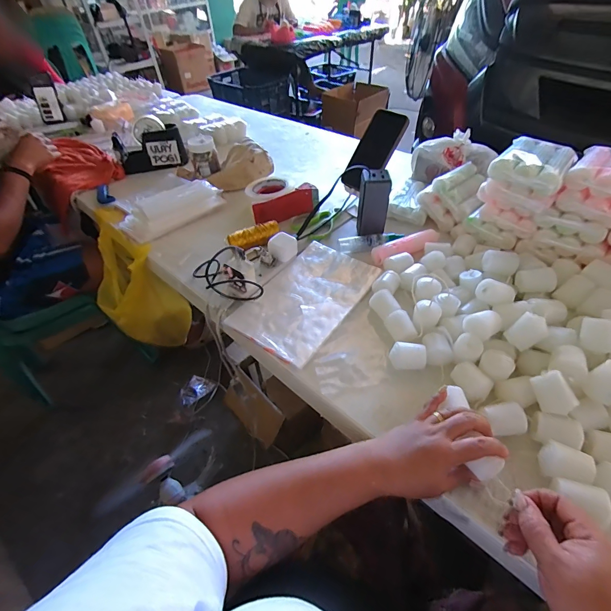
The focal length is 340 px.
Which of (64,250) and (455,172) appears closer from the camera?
(455,172)

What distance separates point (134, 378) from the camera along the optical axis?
1.368 metres

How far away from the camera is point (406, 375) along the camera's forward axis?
47.4 cm

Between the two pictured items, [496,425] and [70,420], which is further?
[70,420]

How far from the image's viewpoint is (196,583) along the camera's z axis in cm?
25.5

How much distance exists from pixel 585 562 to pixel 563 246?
1.552 feet

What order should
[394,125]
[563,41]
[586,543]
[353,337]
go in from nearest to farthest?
1. [586,543]
2. [353,337]
3. [394,125]
4. [563,41]

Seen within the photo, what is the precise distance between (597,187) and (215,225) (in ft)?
2.295

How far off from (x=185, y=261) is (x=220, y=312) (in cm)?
18.5

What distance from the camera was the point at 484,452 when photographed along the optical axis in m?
0.340

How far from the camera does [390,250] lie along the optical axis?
2.064 ft

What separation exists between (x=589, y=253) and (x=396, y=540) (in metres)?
0.548

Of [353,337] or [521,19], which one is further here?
[521,19]

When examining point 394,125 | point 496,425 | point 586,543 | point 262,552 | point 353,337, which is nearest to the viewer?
point 586,543

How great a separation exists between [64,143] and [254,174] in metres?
0.862

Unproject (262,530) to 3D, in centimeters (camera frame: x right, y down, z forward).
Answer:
(-4.2, 22.1, 33.1)

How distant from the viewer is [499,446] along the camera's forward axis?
34.7 centimetres

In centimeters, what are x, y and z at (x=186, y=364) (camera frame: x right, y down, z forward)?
(-49.5, 24.6, 140.0)

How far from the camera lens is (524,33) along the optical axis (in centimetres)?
99.6

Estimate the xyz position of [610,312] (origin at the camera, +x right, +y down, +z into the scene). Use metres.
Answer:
(0.410, 0.010, 0.451)

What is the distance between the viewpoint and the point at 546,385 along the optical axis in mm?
400

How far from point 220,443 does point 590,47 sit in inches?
63.20

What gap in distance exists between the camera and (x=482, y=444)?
1.117ft
